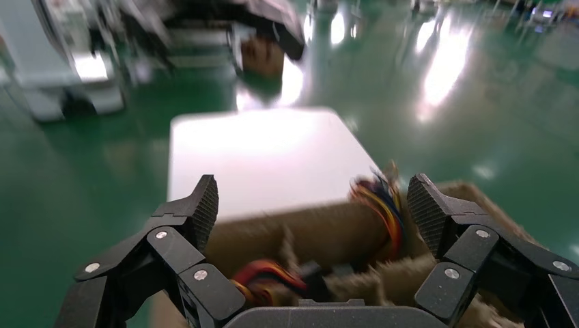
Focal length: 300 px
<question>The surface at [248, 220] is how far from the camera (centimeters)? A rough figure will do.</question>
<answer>35 centimeters</answer>
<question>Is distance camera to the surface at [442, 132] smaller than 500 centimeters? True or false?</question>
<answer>true</answer>
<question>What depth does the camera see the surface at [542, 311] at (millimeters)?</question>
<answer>83 millimeters</answer>
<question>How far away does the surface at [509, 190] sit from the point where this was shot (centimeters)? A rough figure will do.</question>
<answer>180 centimeters</answer>
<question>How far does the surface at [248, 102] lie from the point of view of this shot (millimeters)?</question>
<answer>2408 millimeters</answer>
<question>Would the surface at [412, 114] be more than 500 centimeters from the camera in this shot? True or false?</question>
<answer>false</answer>
